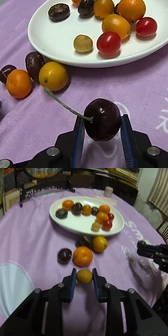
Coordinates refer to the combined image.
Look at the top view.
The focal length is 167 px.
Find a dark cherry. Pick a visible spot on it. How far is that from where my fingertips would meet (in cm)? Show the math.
Where the fingertips would meet: at (105, 123), depth ≈ 12.9 cm
Dark cherry: at (102, 123), depth ≈ 10.9 cm
Forward = object depth - fingertip depth = 10.9 - 12.9 = -2.0 cm
Right of the fingertips ≈ -0.2 cm
Down from the fingertips ≈ -0.6 cm
Total distance = √(forward² + right² + down²) = √((-2.0)² + (-0.2)² + (-0.6)²) = 2.1 cm
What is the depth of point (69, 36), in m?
0.26
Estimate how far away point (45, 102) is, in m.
0.20
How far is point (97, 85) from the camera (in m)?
0.20
